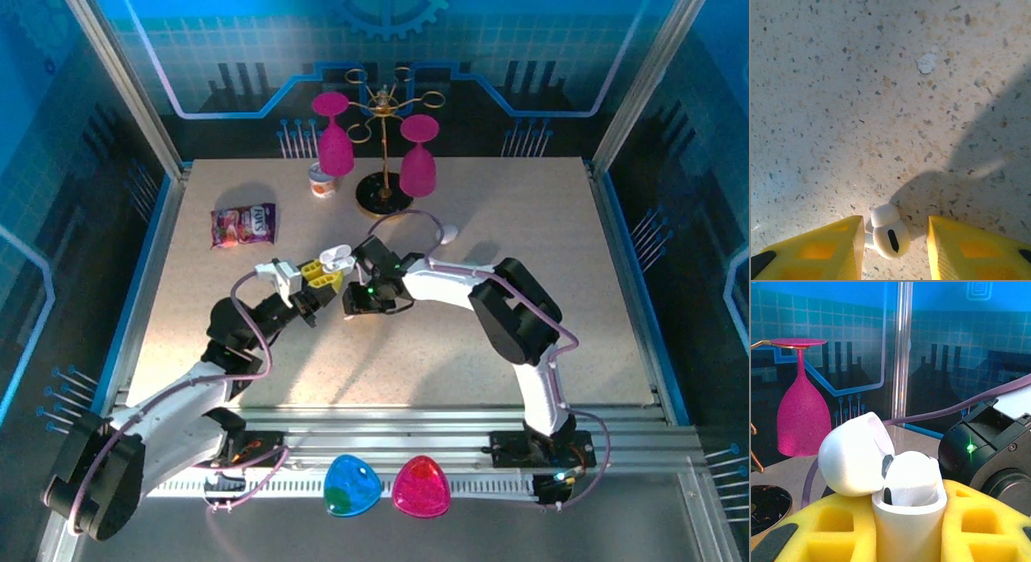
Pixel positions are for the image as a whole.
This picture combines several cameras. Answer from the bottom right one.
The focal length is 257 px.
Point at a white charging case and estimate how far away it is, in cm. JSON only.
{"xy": [856, 457], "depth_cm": 6.4}
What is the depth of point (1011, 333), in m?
0.714
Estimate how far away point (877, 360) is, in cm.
86.6
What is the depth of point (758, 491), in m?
0.488
